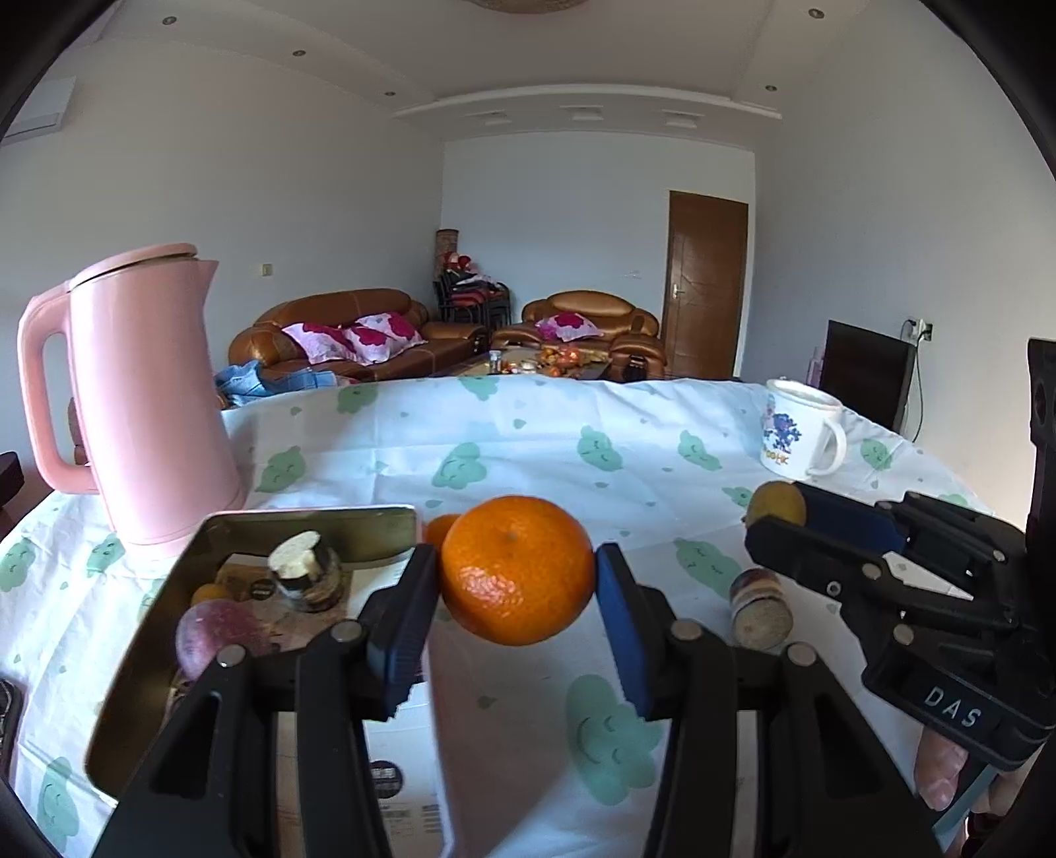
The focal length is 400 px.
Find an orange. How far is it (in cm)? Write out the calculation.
Position in the image: (519, 571)
Edge pixels: (442, 596), (591, 544)
Size in pixels = sqrt((591 - 442)^2 + (596 - 544)^2) = 158 px
True size: about 4.4 cm
Depth = focal length * true size / size in pixels = 400 * 4.4 / 158 = 11.1 cm
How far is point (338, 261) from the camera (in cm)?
289.2
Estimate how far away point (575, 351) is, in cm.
220.5
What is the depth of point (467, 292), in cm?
395.9
